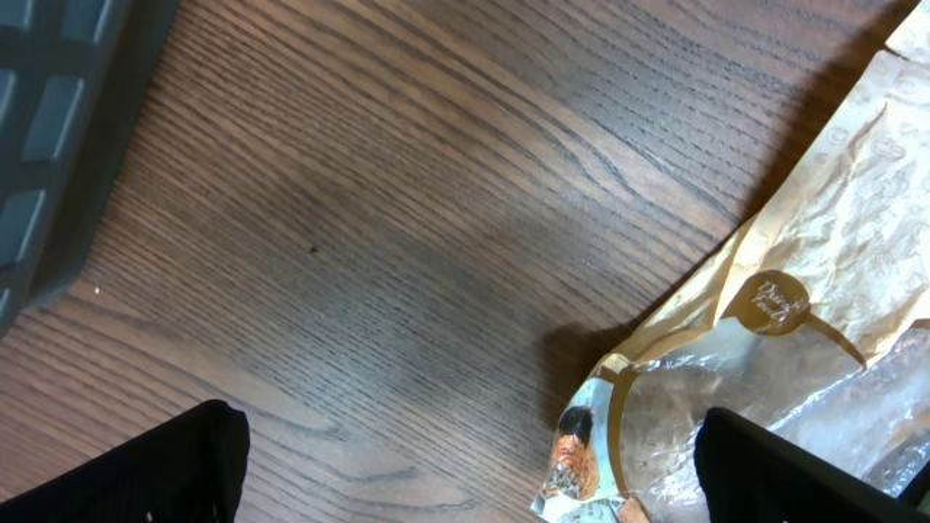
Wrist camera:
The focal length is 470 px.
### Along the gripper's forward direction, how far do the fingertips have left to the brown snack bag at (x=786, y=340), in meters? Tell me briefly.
Close to 0.061 m.

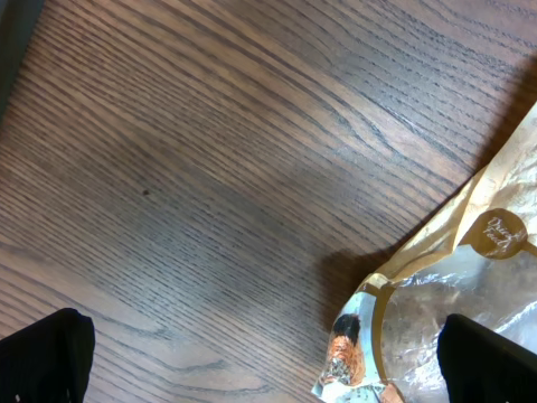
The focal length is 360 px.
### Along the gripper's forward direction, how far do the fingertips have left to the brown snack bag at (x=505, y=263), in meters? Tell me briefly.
Close to 0.061 m.

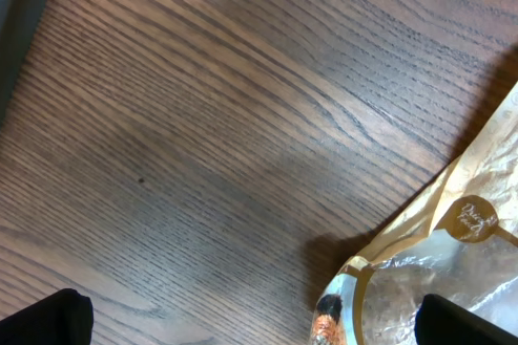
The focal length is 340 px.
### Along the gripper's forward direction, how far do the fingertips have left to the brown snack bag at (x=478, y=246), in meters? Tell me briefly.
Close to 0.061 m.

